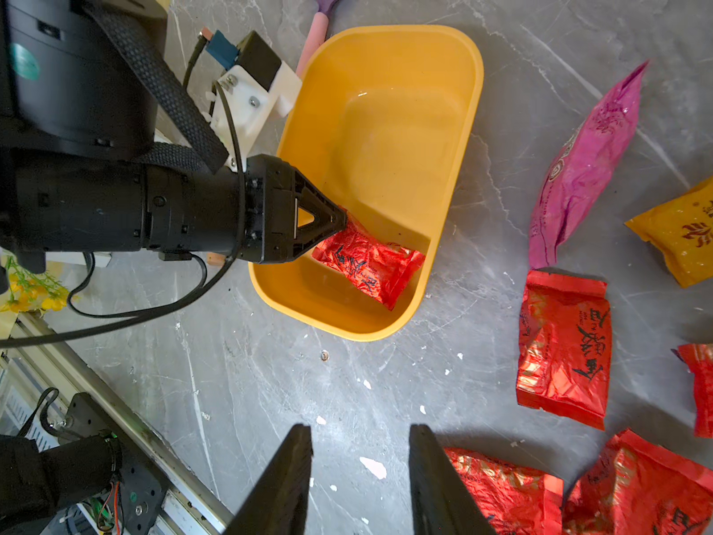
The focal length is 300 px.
1. Need the closer of the spot at pixel (148,30) and the yellow-orange storage box @ (464,138) to the camera.
spot at pixel (148,30)
2. Need the closer of the spot at pixel (565,482) and the spot at pixel (533,84) to the camera.
spot at pixel (565,482)
3. Need the closer of the spot at pixel (46,201) and the spot at pixel (527,177) to the camera.
spot at pixel (46,201)
4. Need the closer of the spot at pixel (533,213) and the spot at pixel (620,483) to the camera.
spot at pixel (620,483)
5. In three-dimensional space, how far apart are the spot at pixel (533,213) and the yellow-orange storage box @ (464,138) (millimetres)? Number only.
94
